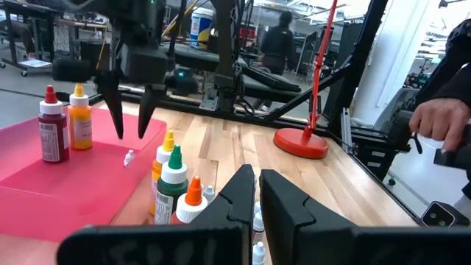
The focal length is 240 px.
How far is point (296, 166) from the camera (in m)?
0.544
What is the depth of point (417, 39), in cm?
317.3
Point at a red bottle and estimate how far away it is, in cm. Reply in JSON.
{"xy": [51, 126], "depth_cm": 37.1}
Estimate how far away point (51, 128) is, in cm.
37.2
